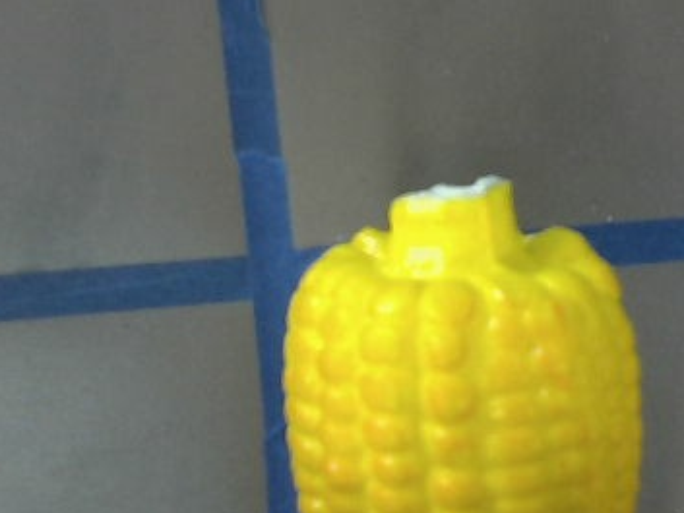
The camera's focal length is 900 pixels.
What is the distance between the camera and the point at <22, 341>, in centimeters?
20.0 cm
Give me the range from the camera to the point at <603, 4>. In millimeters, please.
191 mm
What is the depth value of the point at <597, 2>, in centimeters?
19.1 cm
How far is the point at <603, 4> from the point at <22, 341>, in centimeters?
14.5 cm
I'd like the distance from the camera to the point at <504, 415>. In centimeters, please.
10.5 cm
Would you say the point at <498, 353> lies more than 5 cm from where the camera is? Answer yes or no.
yes
